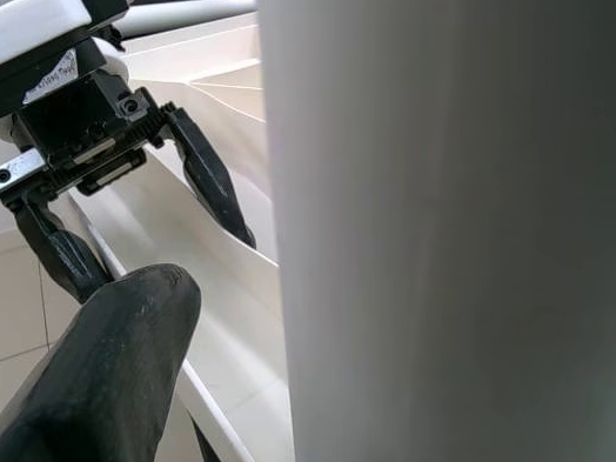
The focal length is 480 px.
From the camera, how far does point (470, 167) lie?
2.59 inches

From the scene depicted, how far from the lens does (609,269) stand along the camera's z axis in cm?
6.7

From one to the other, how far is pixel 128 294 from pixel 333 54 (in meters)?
0.058

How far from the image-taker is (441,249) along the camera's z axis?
90mm

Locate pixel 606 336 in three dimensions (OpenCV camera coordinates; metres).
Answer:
(0.045, 0.016, 0.073)

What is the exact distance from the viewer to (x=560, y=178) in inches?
2.46

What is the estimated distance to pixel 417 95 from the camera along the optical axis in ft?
0.268

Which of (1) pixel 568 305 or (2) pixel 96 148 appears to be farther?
(2) pixel 96 148

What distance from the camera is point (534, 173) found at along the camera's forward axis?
63 millimetres

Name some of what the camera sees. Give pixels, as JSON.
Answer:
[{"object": "leg", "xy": [462, 220]}]

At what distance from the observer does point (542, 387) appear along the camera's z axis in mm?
79

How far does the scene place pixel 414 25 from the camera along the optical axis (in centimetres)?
6.3

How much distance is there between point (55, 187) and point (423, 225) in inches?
6.58

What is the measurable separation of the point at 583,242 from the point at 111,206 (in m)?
0.275

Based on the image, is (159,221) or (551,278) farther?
(159,221)

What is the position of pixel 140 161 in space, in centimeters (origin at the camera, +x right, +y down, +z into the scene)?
(-8.3, -3.4, 22.7)

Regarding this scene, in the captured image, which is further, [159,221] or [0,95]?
[159,221]
